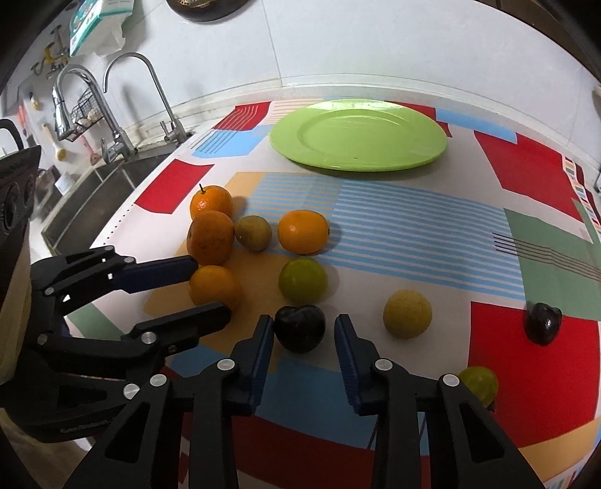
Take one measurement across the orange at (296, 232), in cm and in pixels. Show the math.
True size ≈ 3.5 cm
Opposite edges: (277, 232), (329, 232)
Size in pixels = 329 - 277 = 52 px
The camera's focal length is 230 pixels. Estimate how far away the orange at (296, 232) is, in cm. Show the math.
Depth = focal length · true size / size in pixels = 230 · 3.5 / 52 = 15.5 cm
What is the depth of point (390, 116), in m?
0.271
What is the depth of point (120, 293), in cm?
17.4
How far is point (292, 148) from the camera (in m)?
0.234
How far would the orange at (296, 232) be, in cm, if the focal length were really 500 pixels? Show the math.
Depth = focal length · true size / size in pixels = 500 · 3.5 / 52 = 33.7 cm
